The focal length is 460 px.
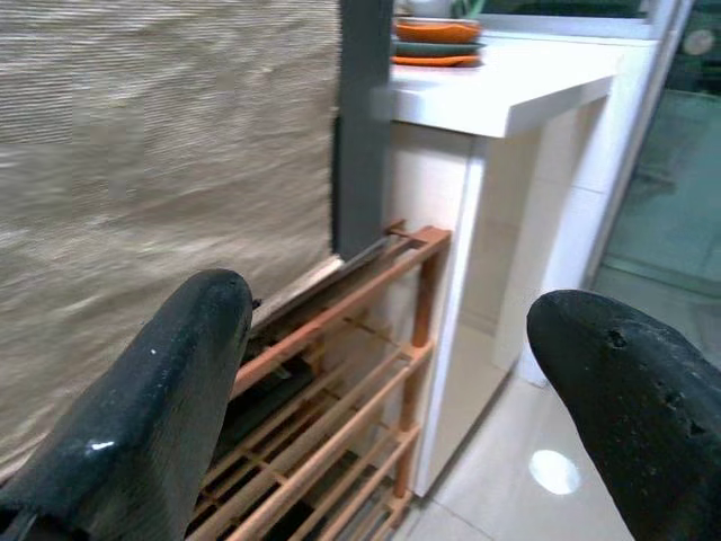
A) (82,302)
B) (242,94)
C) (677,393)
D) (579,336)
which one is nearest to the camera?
(677,393)

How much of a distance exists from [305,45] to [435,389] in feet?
1.75

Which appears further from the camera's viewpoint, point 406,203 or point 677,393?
point 406,203

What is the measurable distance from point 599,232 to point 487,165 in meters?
0.55

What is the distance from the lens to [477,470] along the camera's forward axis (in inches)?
35.63

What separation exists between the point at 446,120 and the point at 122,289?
0.37m

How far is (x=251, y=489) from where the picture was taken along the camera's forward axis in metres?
0.44

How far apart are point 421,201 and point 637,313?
0.48m

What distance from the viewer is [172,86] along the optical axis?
228mm

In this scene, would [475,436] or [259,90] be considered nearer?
[259,90]

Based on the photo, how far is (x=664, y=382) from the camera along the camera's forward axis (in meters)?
0.06

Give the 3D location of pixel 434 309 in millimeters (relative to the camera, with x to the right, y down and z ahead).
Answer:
(96, 61, 602)

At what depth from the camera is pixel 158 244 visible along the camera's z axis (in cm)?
24.9

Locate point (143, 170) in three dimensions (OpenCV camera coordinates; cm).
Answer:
(-11.2, -4.8, 23.0)

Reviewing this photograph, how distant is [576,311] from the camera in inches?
3.30

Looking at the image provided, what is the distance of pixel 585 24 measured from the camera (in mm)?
834

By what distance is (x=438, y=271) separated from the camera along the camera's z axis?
56.6 cm
